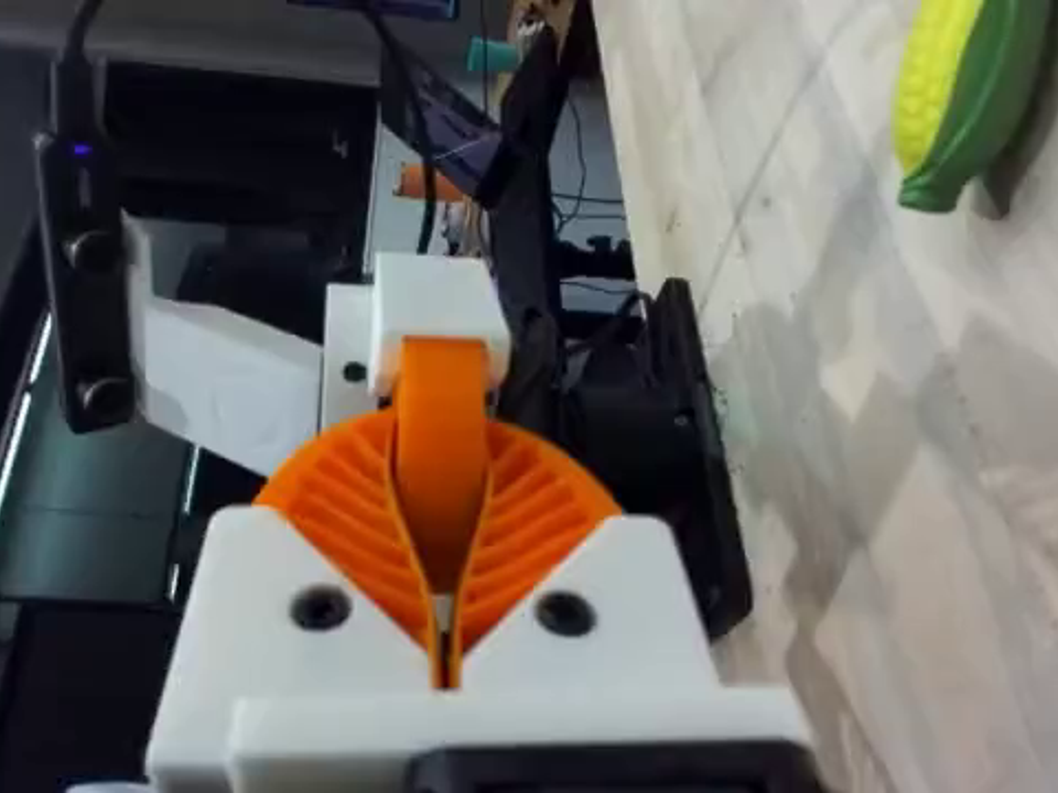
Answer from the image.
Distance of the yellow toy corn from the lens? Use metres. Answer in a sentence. The camera sees the yellow toy corn at a depth of 0.211 m.
